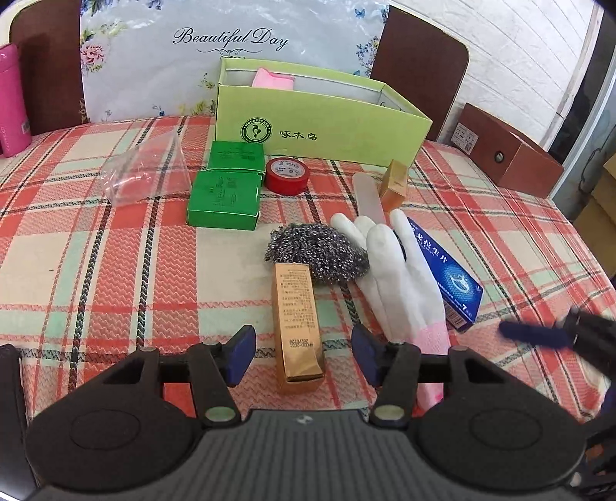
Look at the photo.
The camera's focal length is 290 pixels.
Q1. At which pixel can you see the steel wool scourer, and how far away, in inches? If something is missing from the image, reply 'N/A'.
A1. (317, 253), 8.0 inches

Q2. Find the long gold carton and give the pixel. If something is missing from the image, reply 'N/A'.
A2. (297, 326)

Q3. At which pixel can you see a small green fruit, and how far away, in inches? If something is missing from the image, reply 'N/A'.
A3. N/A

